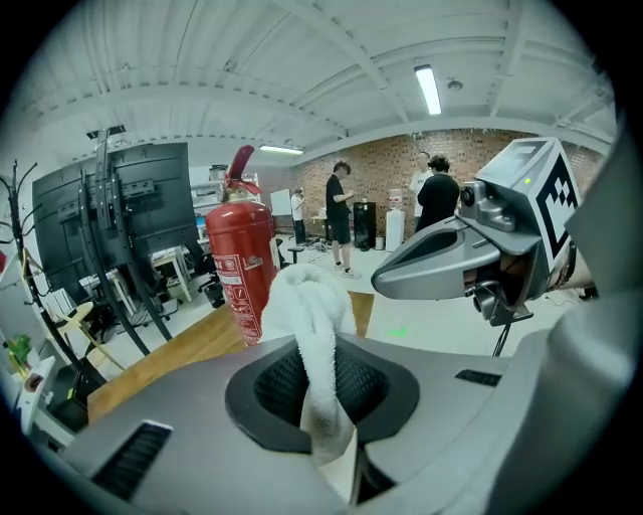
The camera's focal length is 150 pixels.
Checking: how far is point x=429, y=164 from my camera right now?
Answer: 1.231m
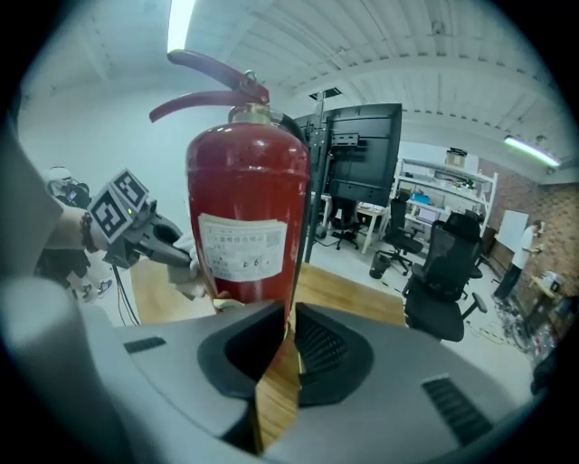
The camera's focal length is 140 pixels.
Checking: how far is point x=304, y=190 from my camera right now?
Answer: 0.127m
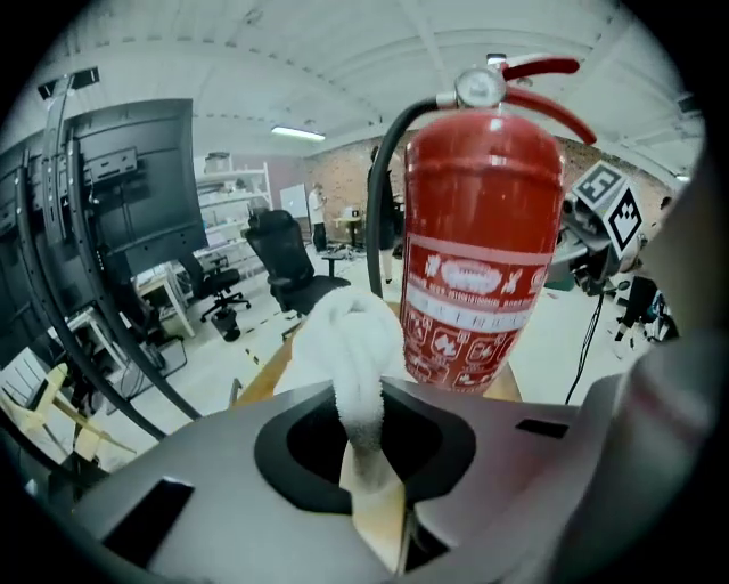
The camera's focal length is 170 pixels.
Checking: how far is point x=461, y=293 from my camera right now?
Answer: 0.104m
